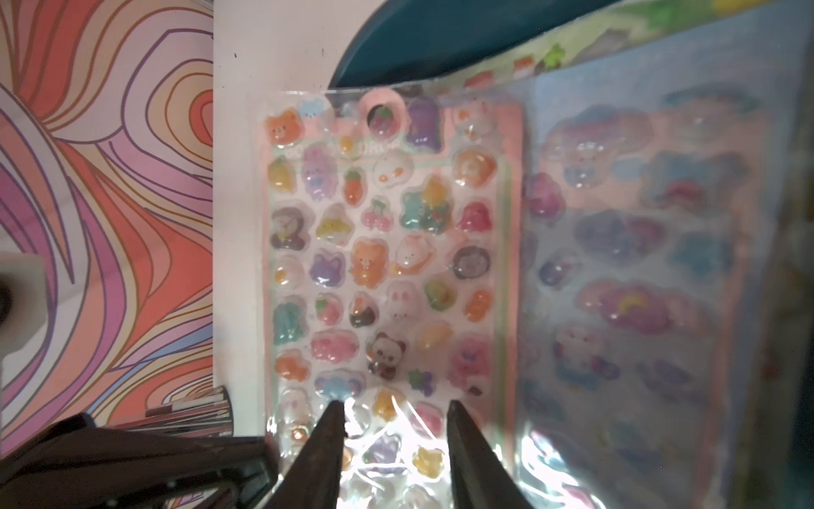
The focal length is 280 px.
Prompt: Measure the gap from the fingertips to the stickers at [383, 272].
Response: 1.8 in

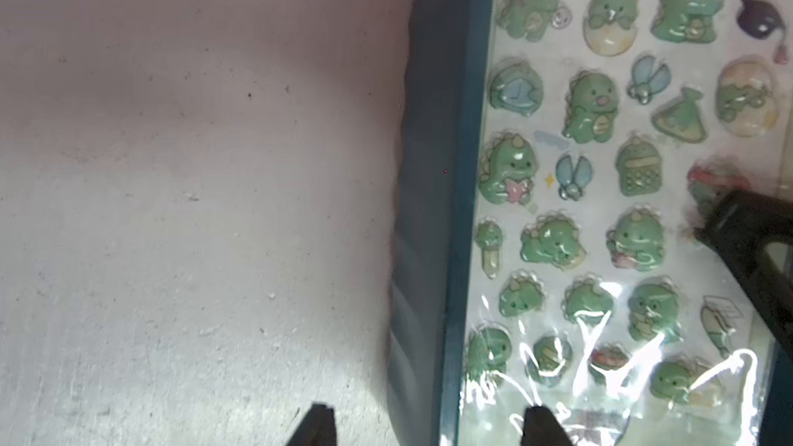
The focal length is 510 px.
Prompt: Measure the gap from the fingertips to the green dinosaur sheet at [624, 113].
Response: 4.1 in

